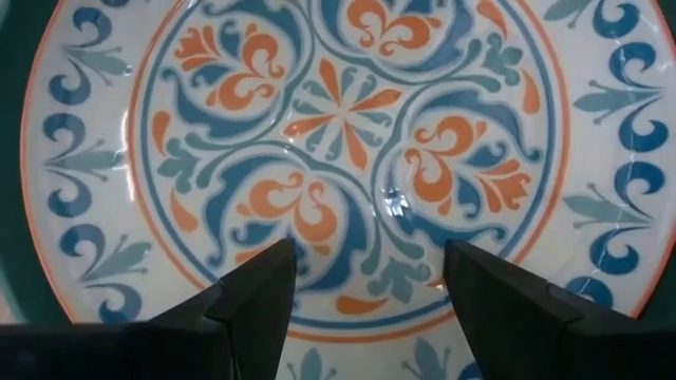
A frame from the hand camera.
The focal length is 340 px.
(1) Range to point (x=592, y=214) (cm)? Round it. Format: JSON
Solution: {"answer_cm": 10}
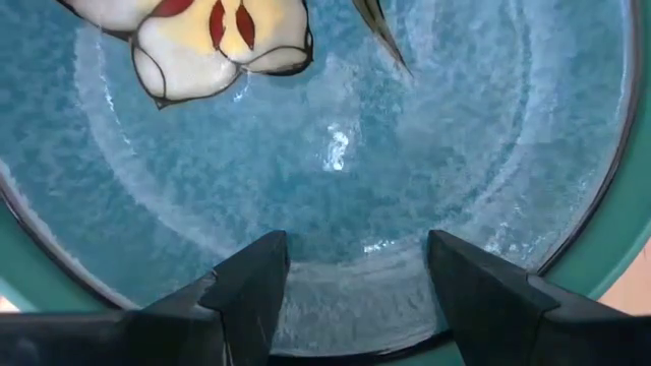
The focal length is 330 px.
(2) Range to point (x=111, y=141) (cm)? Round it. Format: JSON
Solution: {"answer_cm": 11}
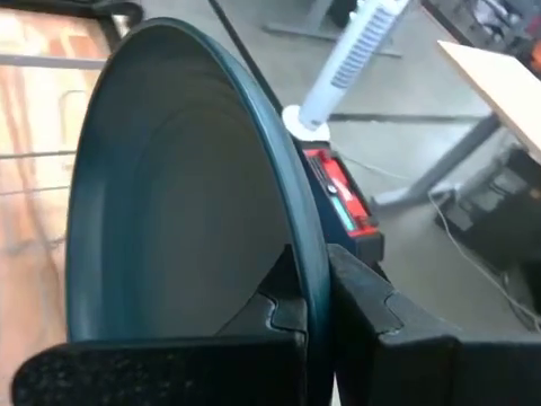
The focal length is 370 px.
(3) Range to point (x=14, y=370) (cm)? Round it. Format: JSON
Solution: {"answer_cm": 29}
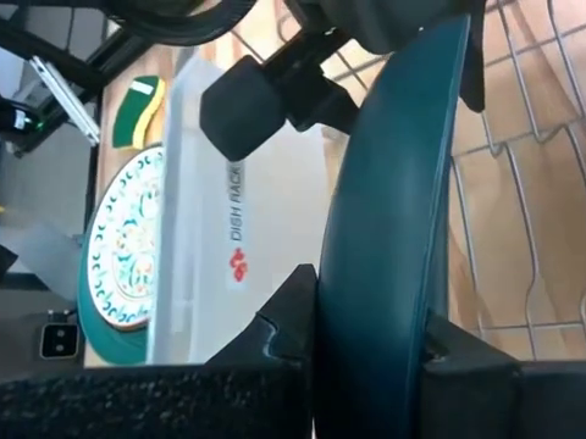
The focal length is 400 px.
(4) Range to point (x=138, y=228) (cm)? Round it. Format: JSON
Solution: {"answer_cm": 47}
